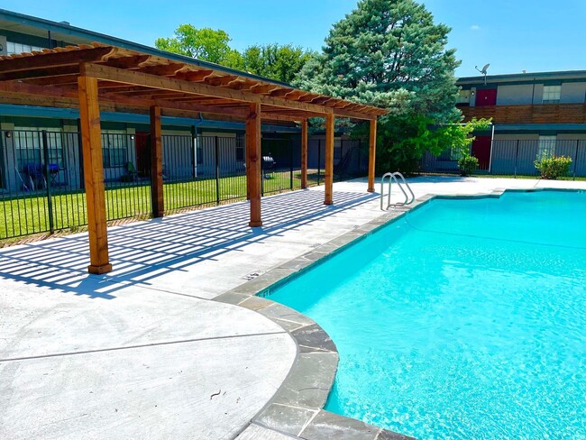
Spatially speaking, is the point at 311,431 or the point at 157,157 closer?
the point at 311,431

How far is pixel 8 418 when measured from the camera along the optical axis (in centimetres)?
283

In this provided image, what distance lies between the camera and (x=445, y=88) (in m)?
21.6

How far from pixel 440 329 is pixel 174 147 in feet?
61.4

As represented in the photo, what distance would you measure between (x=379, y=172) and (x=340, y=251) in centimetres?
1727

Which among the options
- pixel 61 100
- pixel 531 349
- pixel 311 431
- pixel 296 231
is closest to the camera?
pixel 311 431

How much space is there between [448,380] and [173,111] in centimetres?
1818

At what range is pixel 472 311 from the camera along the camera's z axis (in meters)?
5.83

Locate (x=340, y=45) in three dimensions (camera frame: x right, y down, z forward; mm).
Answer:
(2443, -9005, 22938)

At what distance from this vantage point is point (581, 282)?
698cm

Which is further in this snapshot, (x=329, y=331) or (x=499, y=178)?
(x=499, y=178)

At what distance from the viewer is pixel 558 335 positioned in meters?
5.07

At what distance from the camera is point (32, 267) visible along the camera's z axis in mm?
6250

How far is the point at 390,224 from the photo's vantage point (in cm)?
1072

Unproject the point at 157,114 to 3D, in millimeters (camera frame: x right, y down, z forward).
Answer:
(-3034, -2369, 9938)

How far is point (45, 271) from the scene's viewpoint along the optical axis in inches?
238

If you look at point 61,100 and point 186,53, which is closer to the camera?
point 61,100

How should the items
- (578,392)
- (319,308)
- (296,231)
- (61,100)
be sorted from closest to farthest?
(578,392), (319,308), (296,231), (61,100)

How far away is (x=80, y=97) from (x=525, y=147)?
2747 cm

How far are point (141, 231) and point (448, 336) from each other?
246 inches

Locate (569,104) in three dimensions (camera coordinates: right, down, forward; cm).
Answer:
(1493, -626, 2402)

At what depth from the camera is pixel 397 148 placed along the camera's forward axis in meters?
22.5

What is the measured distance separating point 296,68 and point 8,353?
44.7 meters
